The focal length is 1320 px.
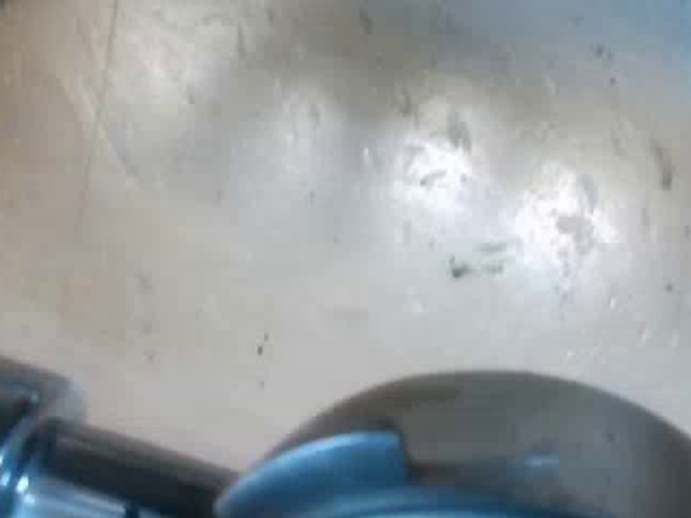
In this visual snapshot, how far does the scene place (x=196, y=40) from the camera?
30.6 centimetres

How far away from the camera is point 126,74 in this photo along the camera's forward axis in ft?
1.038

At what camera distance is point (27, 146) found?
333 millimetres

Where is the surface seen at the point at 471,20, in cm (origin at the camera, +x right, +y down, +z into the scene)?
(2.6, -4.9, 27.6)

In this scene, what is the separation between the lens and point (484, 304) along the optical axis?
0.943 feet

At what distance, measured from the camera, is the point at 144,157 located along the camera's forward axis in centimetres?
31.9

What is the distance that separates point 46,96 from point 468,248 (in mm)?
112

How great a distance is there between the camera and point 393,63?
0.939 feet

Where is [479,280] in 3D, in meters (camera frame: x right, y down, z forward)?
(0.029, 0.005, 0.287)

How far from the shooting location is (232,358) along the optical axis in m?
0.319

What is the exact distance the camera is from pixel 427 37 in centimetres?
28.1

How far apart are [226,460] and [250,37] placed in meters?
0.102

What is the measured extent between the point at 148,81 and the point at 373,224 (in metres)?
0.064

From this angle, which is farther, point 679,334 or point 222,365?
point 222,365

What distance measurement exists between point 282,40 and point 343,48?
0.015 metres

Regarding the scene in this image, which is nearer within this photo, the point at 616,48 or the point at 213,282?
the point at 616,48

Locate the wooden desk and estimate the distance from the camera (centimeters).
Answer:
(611, 118), 26.7 centimeters

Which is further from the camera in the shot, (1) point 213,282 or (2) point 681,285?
(1) point 213,282
